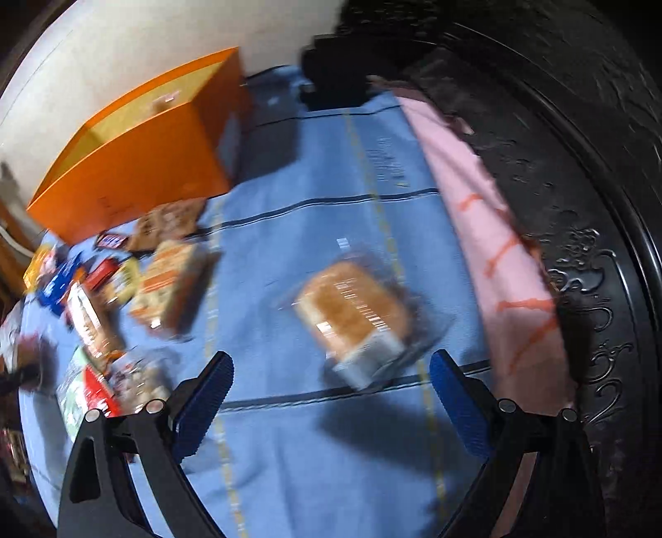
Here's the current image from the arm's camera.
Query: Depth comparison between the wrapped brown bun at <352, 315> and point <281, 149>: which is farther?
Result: Point <281, 149> is farther.
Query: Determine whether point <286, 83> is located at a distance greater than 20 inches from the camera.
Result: no
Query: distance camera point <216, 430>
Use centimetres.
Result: About 15.4 centimetres from the camera.
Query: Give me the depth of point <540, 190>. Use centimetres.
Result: It's roughly 13.9 centimetres from the lens.
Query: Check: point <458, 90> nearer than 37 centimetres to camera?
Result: yes
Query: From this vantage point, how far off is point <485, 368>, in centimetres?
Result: Point <485, 368> sits about 16.2 centimetres away.
